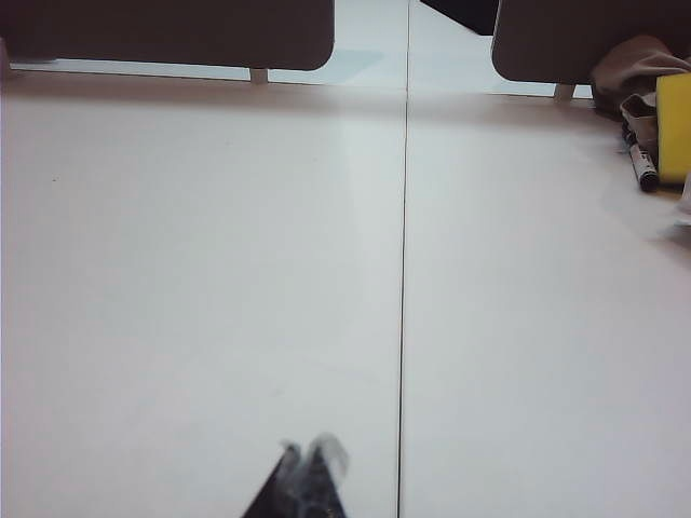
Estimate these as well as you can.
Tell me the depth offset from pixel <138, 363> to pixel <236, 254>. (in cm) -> 8.3 cm
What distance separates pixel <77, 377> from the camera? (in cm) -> 25.7 cm
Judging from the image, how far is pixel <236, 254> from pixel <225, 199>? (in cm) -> 8.2 cm
